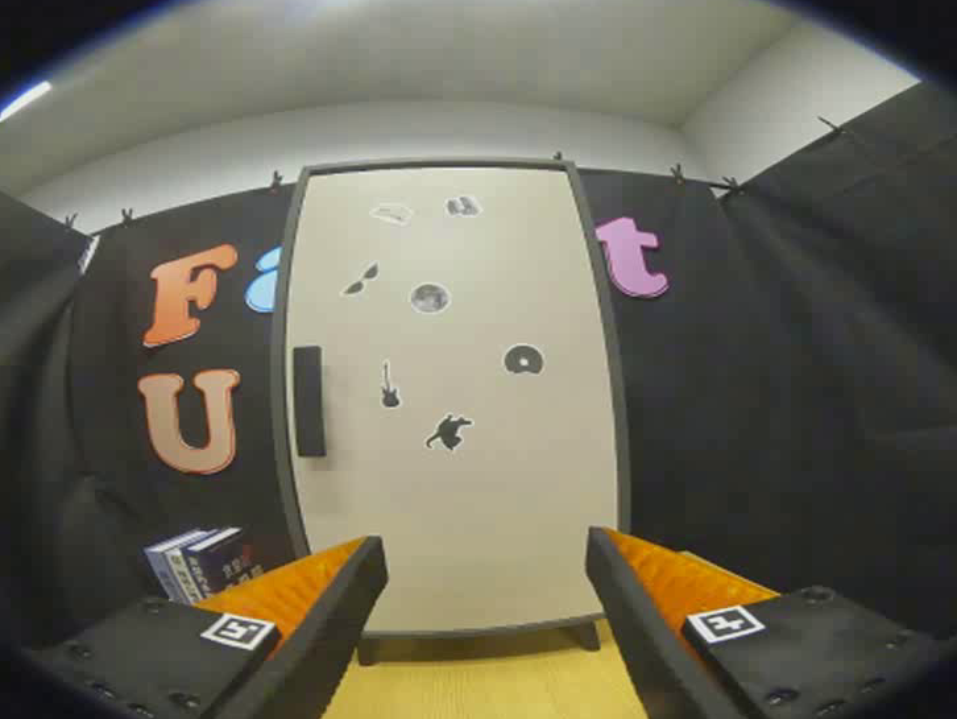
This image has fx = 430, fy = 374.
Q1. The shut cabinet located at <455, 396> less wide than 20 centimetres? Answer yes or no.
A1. no

